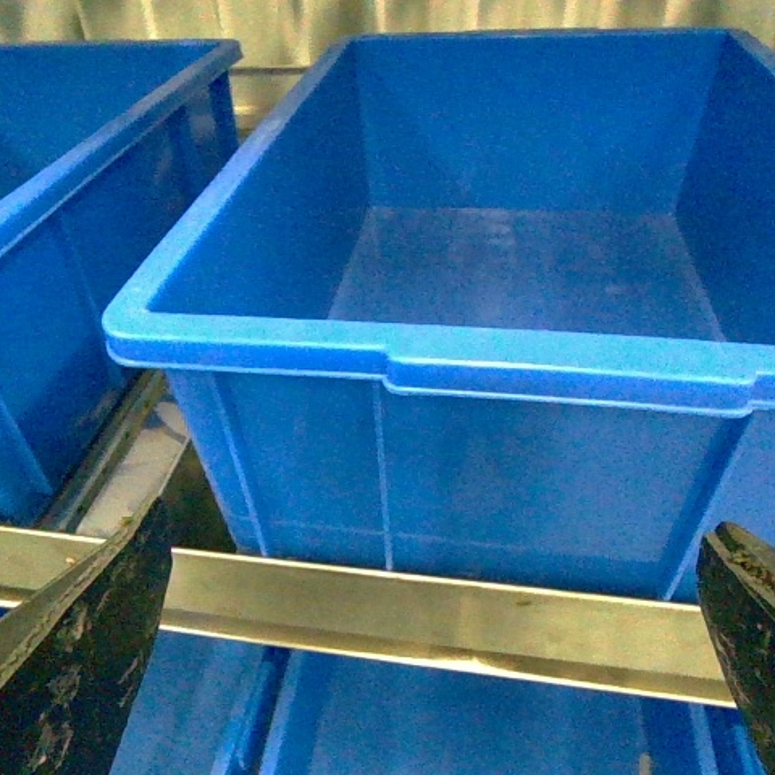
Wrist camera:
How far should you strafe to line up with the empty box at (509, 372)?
34 millimeters to the right
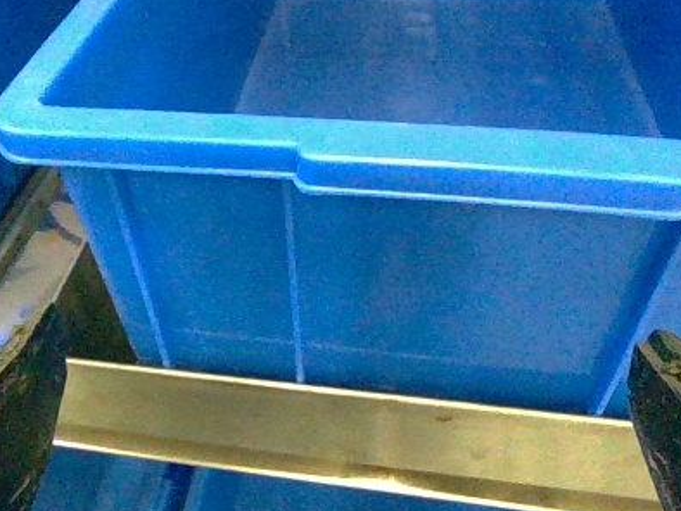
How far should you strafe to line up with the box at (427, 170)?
34 millimeters to the right
